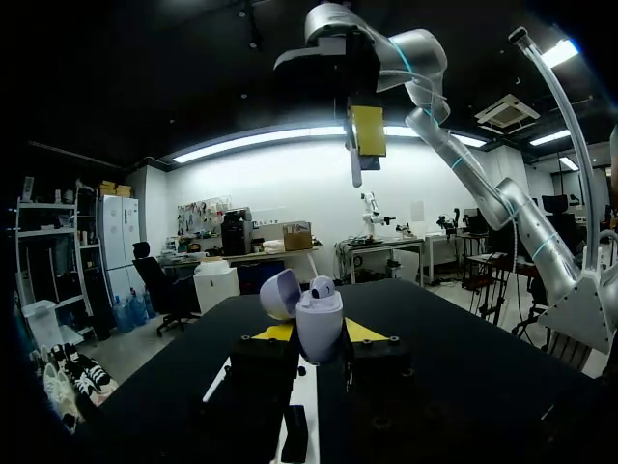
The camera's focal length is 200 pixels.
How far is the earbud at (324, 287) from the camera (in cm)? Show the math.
True span ≈ 1.4 cm
Endpoints: (310, 287), (334, 287)
Apparent span = 334 - 310 = 24 px
Depth = focal length * true span / apparent span = 200 * 1.4 / 24 = 11.7 cm
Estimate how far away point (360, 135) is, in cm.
12.9
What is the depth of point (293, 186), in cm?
310.8
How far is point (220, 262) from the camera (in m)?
2.123
